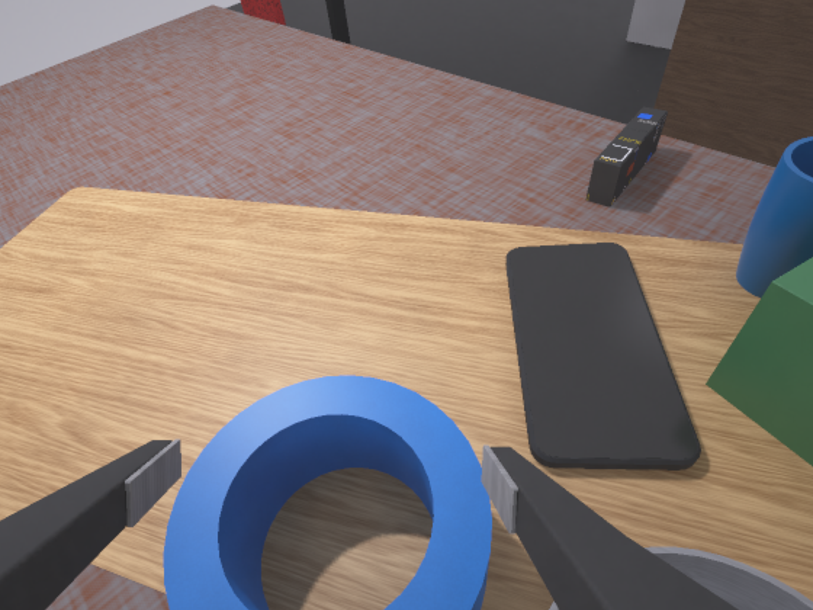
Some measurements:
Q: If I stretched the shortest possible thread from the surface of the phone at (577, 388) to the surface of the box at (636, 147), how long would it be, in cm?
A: 4.5 centimetres
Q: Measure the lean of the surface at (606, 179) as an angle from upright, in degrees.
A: 0°
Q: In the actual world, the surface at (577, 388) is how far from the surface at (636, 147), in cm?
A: 18.3 centimetres
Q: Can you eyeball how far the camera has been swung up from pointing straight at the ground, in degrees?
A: 44°
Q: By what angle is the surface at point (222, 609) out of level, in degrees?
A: 0°
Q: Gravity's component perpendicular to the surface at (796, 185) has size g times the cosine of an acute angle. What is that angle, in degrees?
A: 90°
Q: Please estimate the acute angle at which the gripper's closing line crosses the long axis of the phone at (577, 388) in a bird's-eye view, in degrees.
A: 86°
